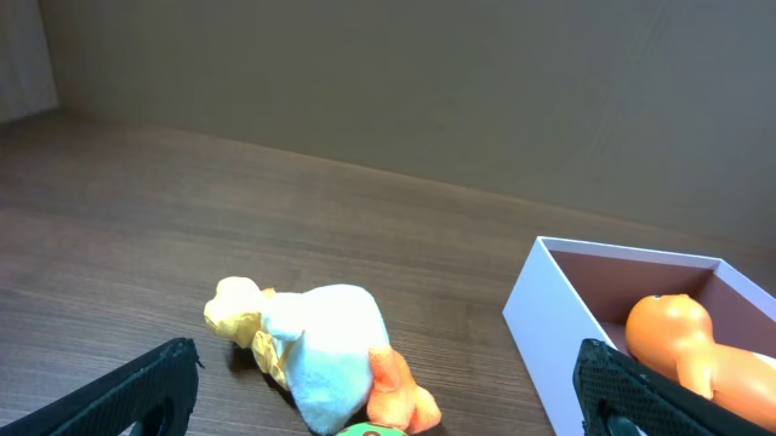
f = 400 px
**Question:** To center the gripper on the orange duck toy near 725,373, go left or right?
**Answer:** right

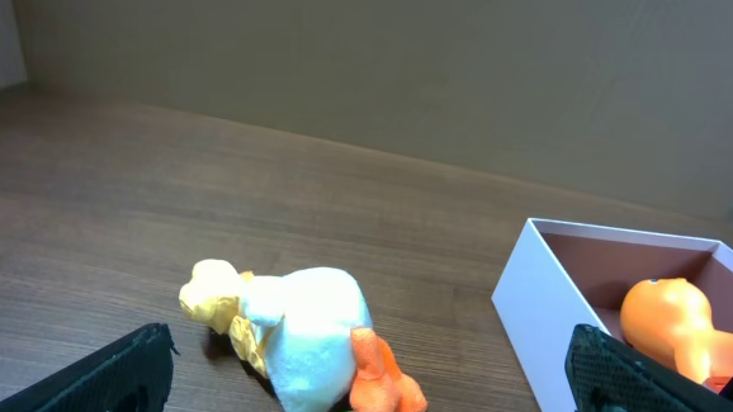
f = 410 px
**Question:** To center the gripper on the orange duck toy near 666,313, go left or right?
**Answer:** right

